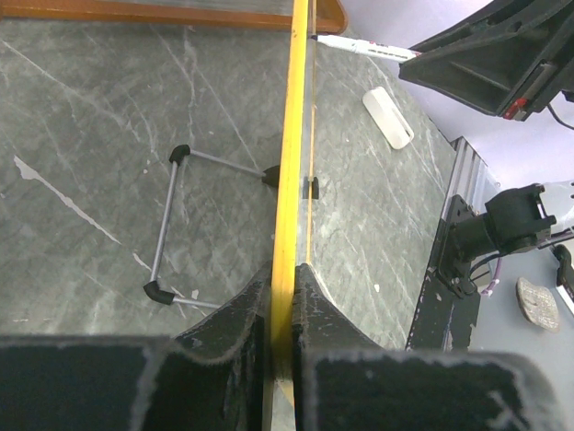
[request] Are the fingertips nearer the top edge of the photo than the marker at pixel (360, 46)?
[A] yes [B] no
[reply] B
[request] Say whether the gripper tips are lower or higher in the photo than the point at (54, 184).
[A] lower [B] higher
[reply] A
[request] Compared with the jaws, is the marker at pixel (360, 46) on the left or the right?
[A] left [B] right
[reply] B
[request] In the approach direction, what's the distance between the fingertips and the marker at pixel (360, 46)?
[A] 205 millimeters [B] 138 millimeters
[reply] A
